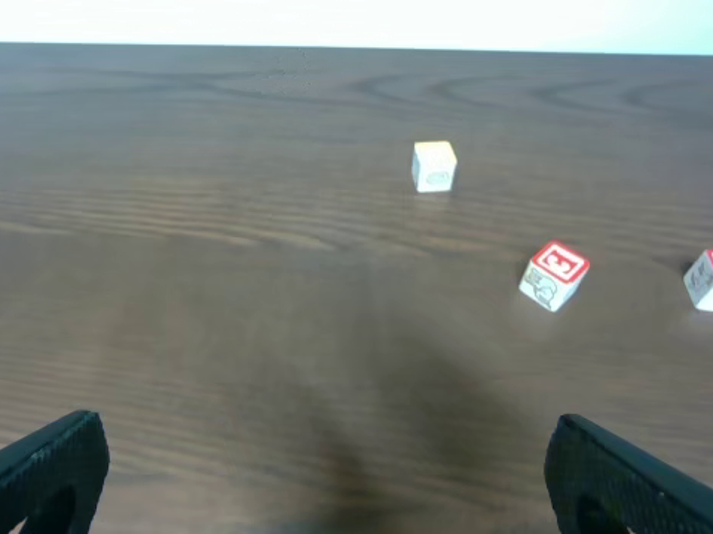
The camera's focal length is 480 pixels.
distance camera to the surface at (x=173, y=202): 41 centimeters.
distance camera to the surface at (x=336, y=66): 57 centimeters.
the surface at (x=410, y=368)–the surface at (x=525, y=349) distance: 8 centimeters.
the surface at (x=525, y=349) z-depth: 32 centimeters.
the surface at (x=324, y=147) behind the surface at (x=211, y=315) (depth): 13 centimeters.
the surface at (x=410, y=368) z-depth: 31 centimeters.
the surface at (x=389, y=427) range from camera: 29 centimeters.
